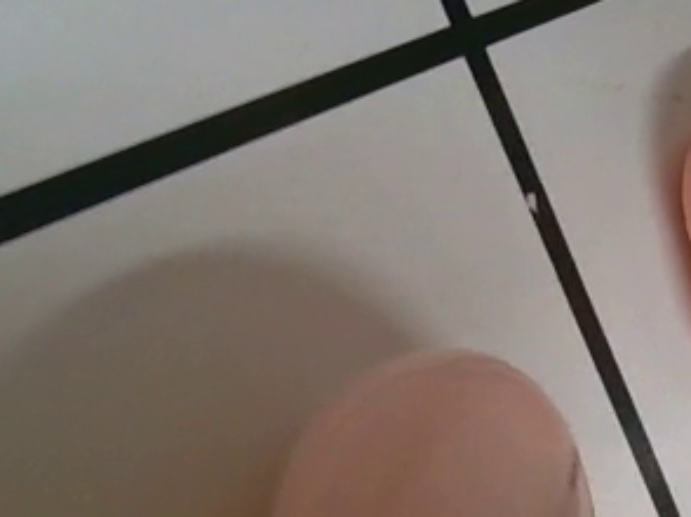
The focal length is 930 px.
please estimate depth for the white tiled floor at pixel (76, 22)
About 9.5 cm
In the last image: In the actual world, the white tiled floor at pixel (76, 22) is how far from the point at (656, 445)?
About 9.0 cm
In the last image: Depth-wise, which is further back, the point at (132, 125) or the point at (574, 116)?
The point at (574, 116)
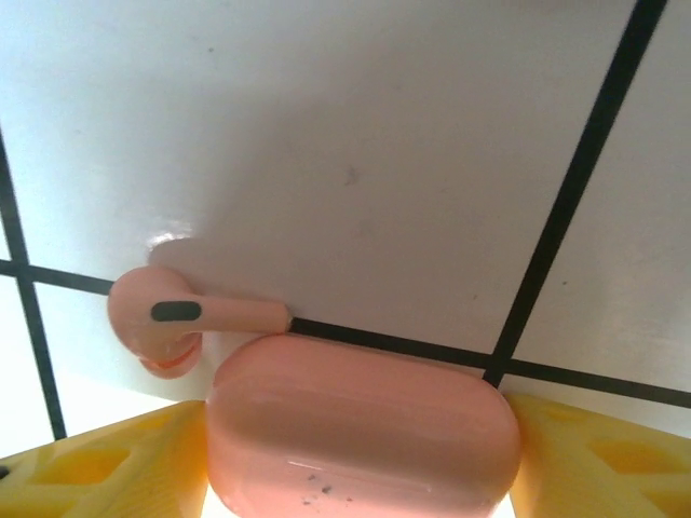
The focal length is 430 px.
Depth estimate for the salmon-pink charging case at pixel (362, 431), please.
About 7.2 cm
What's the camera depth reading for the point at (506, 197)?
About 7.0 cm
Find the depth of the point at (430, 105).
About 6.5 cm
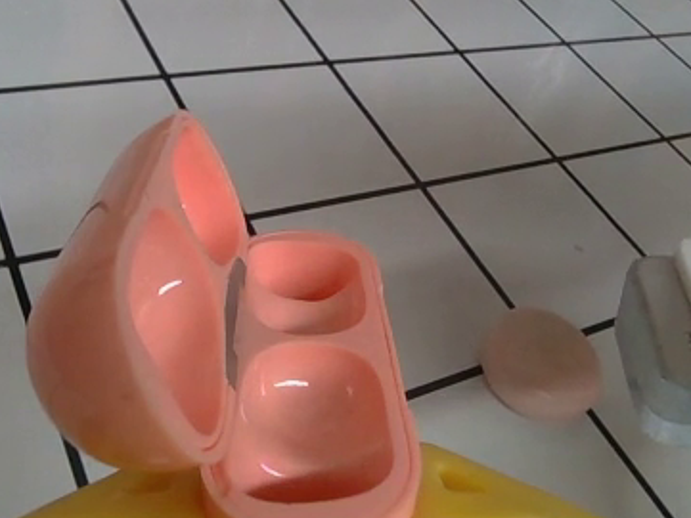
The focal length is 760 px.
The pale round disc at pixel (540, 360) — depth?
About 31.1 cm
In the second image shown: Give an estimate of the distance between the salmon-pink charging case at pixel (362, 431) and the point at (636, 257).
About 5.6 cm
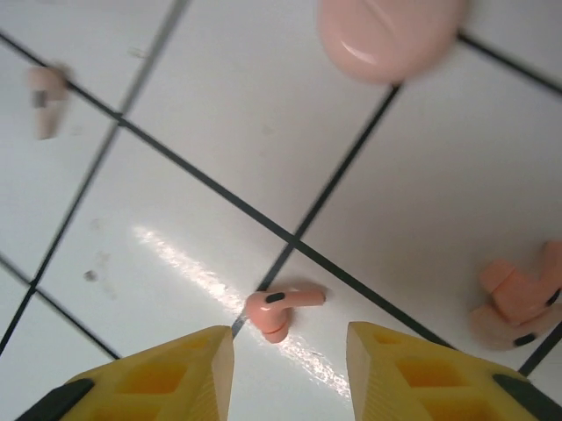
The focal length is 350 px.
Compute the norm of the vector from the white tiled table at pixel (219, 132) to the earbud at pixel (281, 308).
About 7.9 cm
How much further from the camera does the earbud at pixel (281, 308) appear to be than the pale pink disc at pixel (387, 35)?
About 2.4 cm
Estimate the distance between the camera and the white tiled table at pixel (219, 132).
About 15.1 cm
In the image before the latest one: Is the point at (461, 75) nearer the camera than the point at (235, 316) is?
No
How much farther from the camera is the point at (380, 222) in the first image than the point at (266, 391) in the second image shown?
3.5 cm
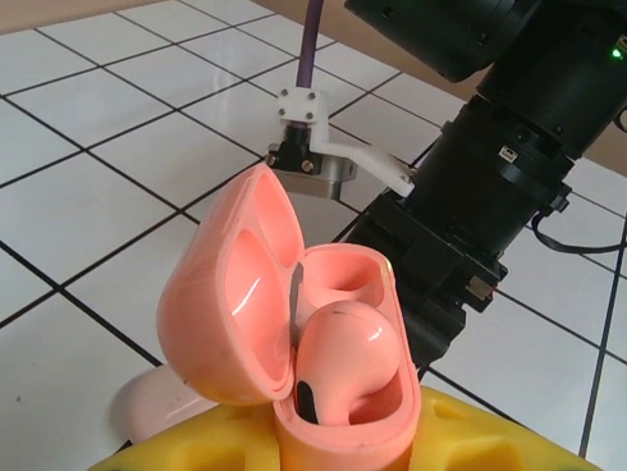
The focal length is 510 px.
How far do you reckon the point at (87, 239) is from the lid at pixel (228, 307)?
About 30.2 cm
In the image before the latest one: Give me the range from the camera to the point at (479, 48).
About 12.6 cm
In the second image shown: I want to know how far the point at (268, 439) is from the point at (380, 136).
About 5.5 cm
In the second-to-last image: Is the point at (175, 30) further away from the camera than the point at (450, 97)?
Yes
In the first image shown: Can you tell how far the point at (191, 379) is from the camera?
About 9.4 cm
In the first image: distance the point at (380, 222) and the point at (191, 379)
About 2.9 cm
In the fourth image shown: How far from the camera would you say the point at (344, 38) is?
About 11.8 cm
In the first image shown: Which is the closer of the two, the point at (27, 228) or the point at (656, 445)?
The point at (27, 228)
